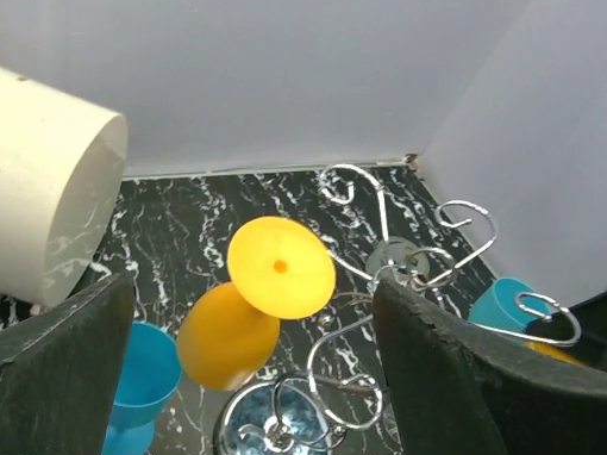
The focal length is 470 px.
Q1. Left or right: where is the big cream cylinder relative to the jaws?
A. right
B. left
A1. B

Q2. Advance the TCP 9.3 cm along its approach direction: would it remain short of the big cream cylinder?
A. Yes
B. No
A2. A

